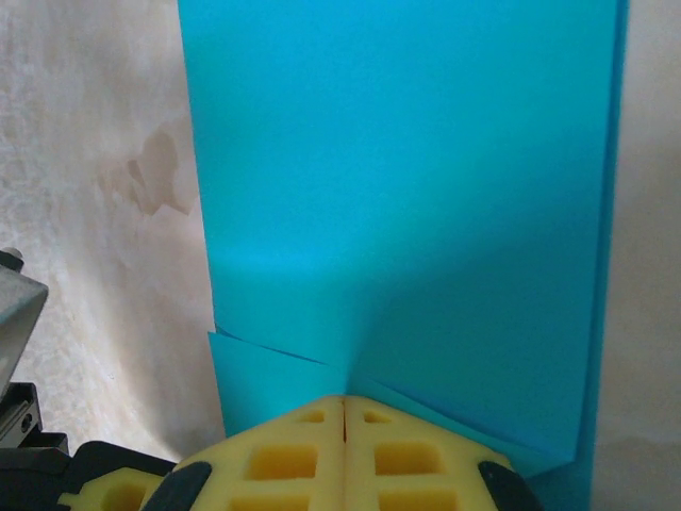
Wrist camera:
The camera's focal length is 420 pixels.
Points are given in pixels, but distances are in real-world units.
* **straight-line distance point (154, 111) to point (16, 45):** 0.174 m
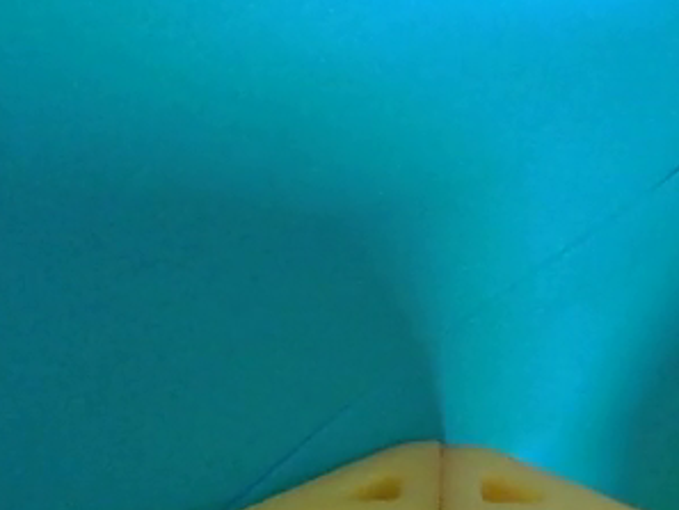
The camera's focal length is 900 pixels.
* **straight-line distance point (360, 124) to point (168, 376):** 0.026 m
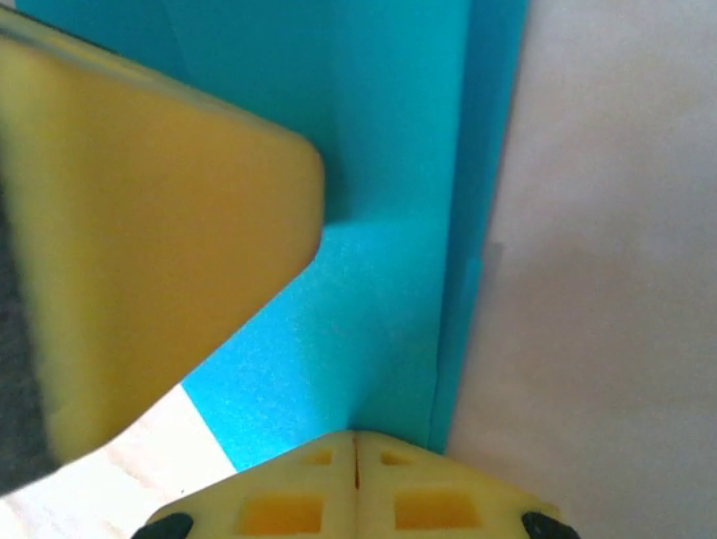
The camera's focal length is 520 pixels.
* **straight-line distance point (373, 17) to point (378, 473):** 0.062 m
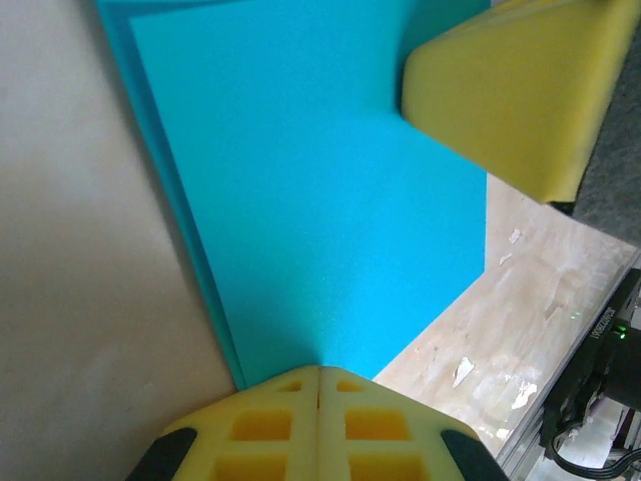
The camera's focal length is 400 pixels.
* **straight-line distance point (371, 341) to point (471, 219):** 0.051 m
